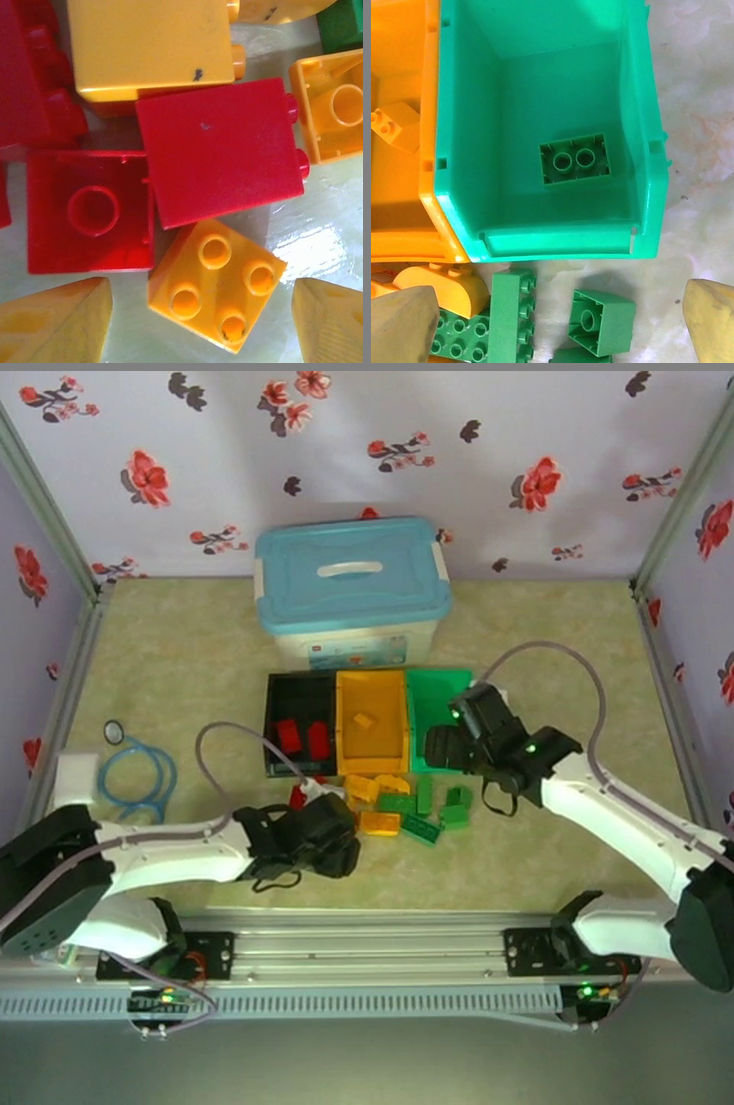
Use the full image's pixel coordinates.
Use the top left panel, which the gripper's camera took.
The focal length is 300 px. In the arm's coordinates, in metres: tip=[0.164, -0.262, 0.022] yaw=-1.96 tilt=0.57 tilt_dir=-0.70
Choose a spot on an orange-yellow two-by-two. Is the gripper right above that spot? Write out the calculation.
Orange-yellow two-by-two: at (213, 284)
Spot straight below the gripper: (201, 274)
Offset right in the image ≈ 0.001 m
Offset up in the image ≈ -0.001 m
Image right, in the arm's axes = (cos(yaw), sin(yaw)) = (cos(-1.96), sin(-1.96)) = (-0.379, -0.925)
Image up, in the arm's axes = (-sin(yaw), cos(yaw)) = (0.925, -0.379)
Move = offset right * image right + offset up * image up = 0.001 * (-0.379, -0.925) + (-0.001) * (0.925, -0.379) = (-0.001, -0.001) m
Goal = tip + move = (0.164, -0.262) + (-0.001, -0.001) = (0.163, -0.263) m
Length of the move = sqrt((-0.001)^2 + (-0.001)^2) = 0.001 m
Lined up (within 0.02 m)? 0.001 < 0.02, so yes
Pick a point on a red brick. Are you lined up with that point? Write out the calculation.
Red brick: at (89, 212)
Spot straight below the gripper: (201, 274)
Offset right in the image ≈ -0.032 m
Offset up in the image ≈ 0.020 m
Image right, in the arm's axes = (cos(yaw), sin(yaw)) = (cos(-1.96), sin(-1.96)) = (-0.379, -0.925)
Image up, in the arm's axes = (-sin(yaw), cos(yaw)) = (0.925, -0.379)
Move = offset right * image right + offset up * image up = -0.032 * (-0.379, -0.925) + 0.020 * (0.925, -0.379) = (0.031, 0.022) m
Goal = tip + move = (0.164, -0.262) + (0.031, 0.022) = (0.195, -0.240) m
Length of the move = sqrt(0.031^2 + 0.022^2) = 0.038 m
Lined up (within 0.02 m)? 0.038 >= 0.02, so no
